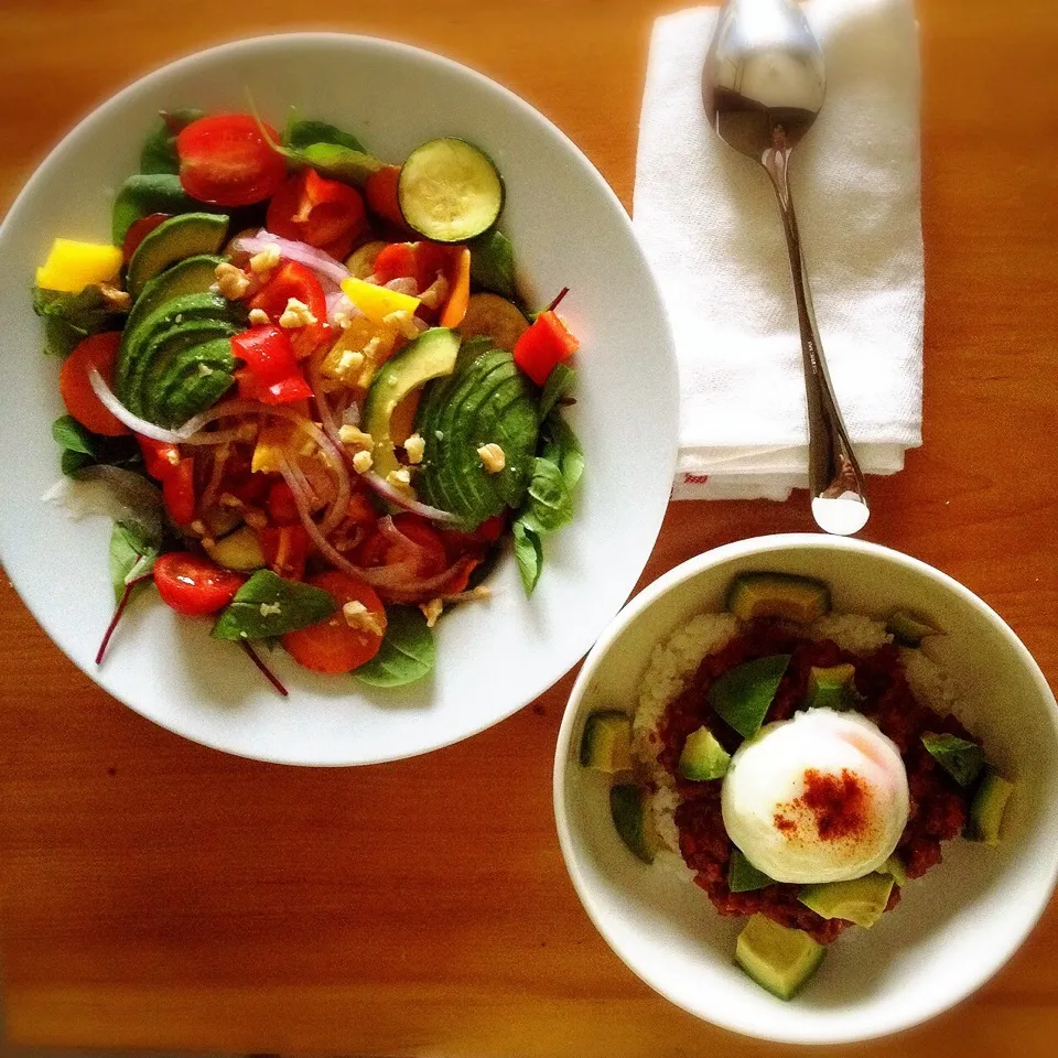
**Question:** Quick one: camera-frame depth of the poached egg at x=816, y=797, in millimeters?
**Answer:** 492

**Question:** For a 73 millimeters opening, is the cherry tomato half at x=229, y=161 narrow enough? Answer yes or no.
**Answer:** Yes.

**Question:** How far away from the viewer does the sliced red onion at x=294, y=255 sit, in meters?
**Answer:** 0.532

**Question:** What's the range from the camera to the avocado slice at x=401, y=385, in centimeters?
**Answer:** 52.3

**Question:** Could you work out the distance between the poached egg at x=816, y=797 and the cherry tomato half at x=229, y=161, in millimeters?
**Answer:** 289

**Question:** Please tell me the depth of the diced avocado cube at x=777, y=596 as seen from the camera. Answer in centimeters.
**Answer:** 51.5

